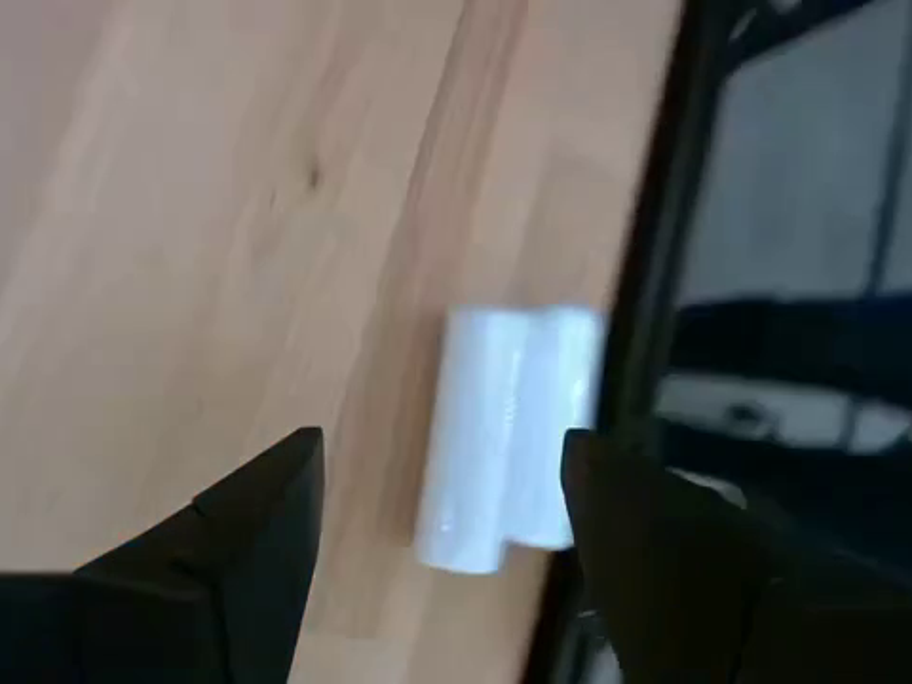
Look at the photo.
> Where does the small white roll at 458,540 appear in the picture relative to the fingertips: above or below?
below
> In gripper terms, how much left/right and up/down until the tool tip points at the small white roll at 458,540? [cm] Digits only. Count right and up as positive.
[+1.4, -6.9]
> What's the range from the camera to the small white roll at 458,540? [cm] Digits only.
19.6
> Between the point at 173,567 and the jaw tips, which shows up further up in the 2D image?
the jaw tips
